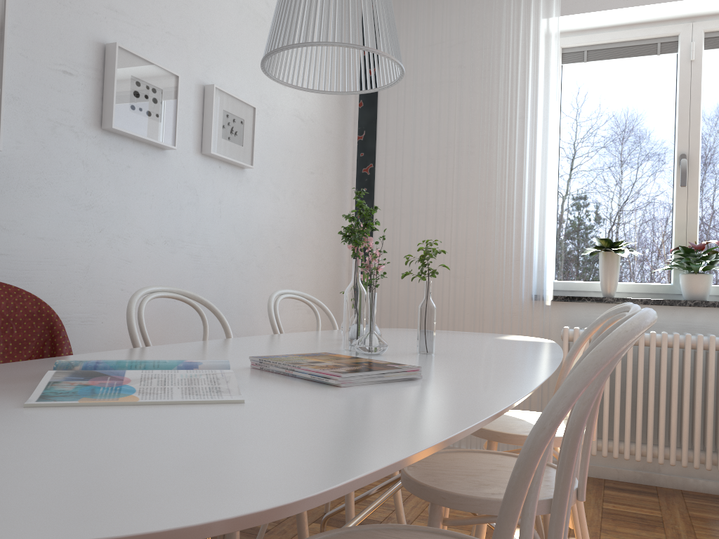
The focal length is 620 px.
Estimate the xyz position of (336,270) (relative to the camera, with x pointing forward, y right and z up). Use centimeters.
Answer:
(365, -13, 6)

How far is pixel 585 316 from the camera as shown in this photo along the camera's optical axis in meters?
3.28

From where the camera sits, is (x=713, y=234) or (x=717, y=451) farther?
(x=713, y=234)

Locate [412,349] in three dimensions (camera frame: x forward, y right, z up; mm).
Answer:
(1672, 142, -187)

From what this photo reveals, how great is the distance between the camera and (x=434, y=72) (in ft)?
11.6

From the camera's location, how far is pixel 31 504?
431 millimetres

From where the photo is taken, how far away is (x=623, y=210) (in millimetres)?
3456

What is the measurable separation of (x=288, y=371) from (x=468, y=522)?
53cm

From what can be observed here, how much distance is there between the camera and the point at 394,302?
3.62 metres

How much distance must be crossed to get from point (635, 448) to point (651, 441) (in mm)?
79

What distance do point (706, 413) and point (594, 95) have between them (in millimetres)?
1807

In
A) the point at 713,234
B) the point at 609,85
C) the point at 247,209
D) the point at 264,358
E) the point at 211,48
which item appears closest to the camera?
the point at 264,358

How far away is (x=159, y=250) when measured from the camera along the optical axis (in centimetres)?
224

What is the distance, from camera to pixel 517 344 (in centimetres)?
196

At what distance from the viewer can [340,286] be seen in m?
3.70

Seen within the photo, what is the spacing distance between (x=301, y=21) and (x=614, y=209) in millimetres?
2783

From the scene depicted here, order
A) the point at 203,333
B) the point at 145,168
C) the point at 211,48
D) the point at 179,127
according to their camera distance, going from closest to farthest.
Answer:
1. the point at 203,333
2. the point at 145,168
3. the point at 179,127
4. the point at 211,48

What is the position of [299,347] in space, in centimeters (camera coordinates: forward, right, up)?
(162, -16, -18)

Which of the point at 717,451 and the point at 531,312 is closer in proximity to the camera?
the point at 717,451

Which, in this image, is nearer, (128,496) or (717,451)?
(128,496)

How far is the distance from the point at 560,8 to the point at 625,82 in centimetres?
55

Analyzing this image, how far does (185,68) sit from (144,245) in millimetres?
708

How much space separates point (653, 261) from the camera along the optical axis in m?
3.39
